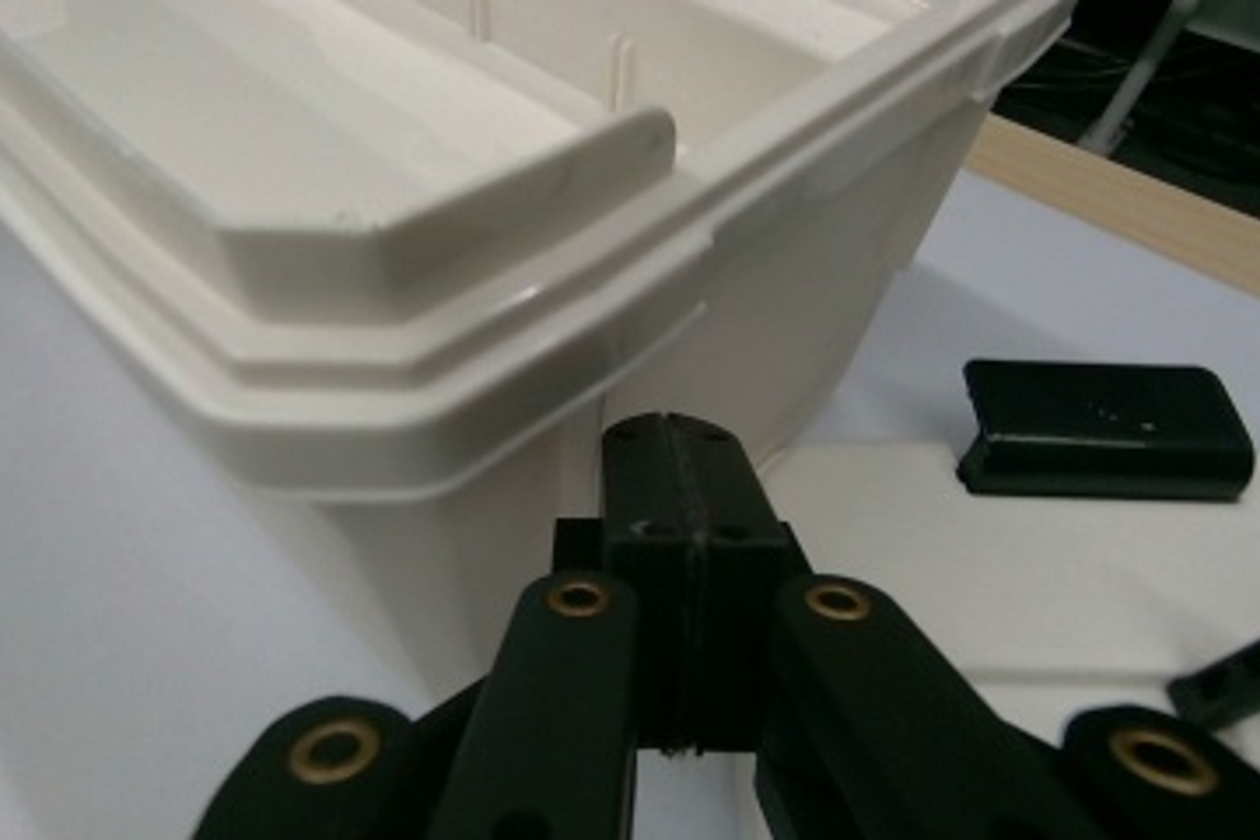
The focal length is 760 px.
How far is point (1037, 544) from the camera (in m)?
0.181
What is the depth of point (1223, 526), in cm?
18.5
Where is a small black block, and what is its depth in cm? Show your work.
Position in the image: (1111, 428)
Edges: (982, 428), (1248, 435)
Size in pixels = √((1248 − 982)² + (435 − 428)²) = 266 px
Physical size ≈ 6.5 cm
Depth = focal length × physical size / size in pixels = 760 × 6.5 / 266 = 18.6 cm
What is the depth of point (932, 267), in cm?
28.1
